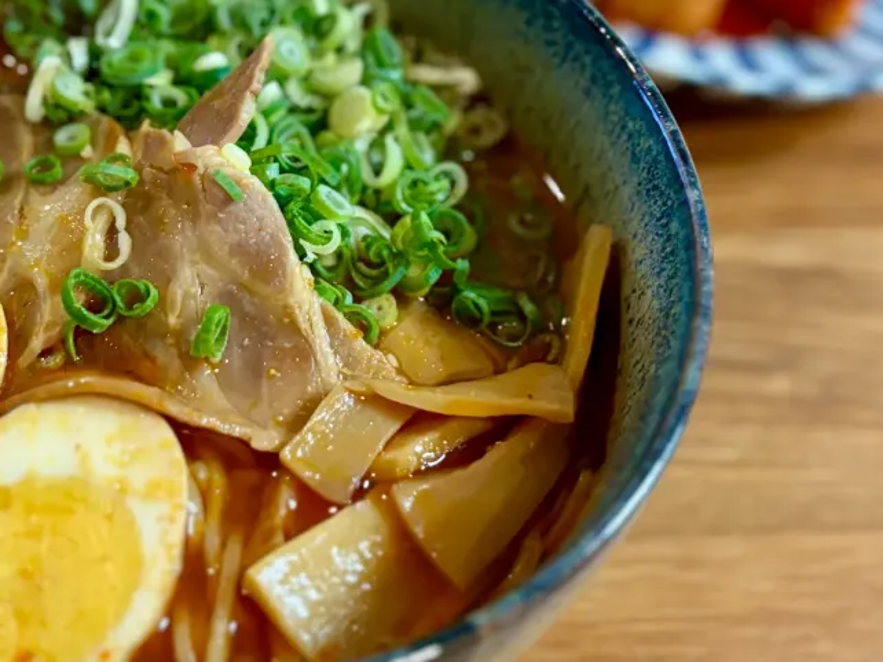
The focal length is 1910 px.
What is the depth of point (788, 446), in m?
0.35
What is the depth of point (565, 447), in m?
0.30
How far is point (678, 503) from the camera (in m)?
0.34
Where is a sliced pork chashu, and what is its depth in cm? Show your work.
Pixel: (226, 275)
Edges: (154, 130), (273, 449)
Size in pixels = √((273 - 154)² + (449 - 130)²) = 340 px
Physical size ≈ 5.4 cm
Distance from the camera = focal length · physical size / size in pixels = 1910 · 5.4 / 340 = 30.3 cm
